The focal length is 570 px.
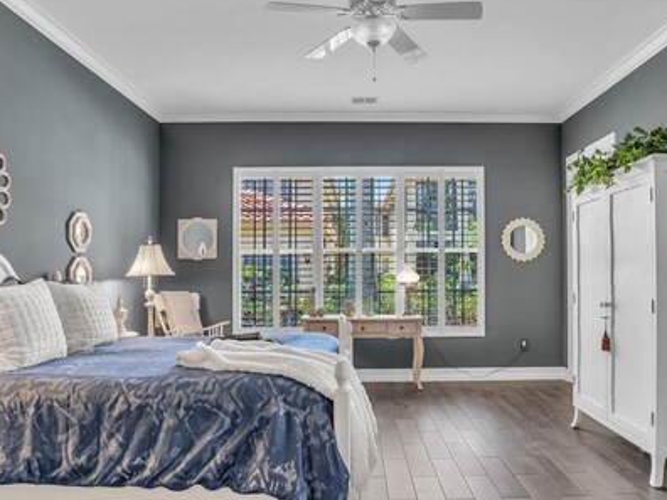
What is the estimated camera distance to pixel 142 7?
3.80 metres

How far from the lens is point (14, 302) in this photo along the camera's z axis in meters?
2.84

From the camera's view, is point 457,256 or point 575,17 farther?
point 457,256

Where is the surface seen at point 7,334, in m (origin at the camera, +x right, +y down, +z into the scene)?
(-1.48, 0.39, 2.69)

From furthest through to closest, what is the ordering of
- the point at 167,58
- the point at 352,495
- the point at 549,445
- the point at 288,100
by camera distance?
the point at 288,100 > the point at 167,58 > the point at 549,445 > the point at 352,495

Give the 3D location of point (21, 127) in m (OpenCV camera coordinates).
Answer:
(-1.99, -0.78, 3.80)

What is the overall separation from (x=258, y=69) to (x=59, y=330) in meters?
2.80

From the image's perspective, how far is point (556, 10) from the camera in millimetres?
3742

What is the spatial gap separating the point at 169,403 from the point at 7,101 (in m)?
2.42

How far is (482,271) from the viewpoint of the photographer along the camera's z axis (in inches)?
247

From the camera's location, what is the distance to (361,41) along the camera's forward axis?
11.2ft

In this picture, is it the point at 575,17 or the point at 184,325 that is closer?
the point at 575,17

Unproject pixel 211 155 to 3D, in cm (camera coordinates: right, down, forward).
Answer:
(-133, -103, 642)

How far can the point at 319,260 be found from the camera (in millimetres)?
6364

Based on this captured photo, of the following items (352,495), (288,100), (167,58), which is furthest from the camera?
(288,100)

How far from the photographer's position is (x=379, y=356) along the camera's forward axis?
6236 mm

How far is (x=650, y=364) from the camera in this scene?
3.21 m

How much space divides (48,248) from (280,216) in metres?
2.74

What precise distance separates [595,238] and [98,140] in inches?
158

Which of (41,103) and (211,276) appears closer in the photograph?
(41,103)

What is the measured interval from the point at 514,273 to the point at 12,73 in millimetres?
4951

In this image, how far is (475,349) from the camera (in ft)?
20.4

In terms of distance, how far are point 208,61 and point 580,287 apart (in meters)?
3.45
